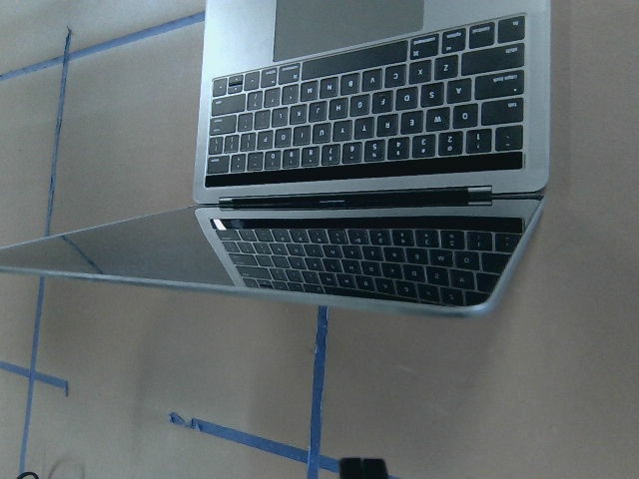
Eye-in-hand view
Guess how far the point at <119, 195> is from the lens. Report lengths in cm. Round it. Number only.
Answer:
51
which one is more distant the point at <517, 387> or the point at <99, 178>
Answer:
point at <99, 178>
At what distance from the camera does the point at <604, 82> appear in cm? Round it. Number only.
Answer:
28
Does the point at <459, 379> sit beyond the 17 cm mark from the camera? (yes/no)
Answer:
Yes.
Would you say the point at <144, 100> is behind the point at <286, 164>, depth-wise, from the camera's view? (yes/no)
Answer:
Yes.
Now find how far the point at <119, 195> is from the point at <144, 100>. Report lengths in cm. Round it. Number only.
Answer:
11
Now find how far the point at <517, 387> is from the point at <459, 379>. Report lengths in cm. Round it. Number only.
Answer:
4
